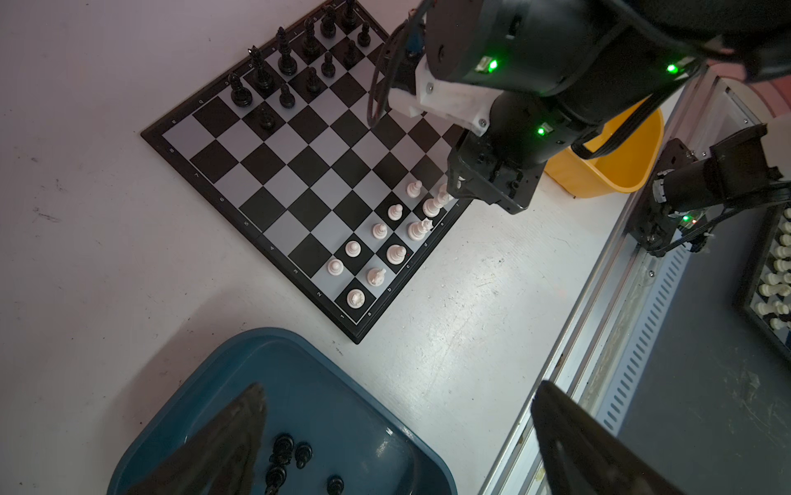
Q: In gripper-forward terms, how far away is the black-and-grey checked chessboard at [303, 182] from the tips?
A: Looks like 22.9 centimetres.
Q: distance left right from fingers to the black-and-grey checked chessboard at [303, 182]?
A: For the black-and-grey checked chessboard at [303, 182]: 9.5 centimetres left.
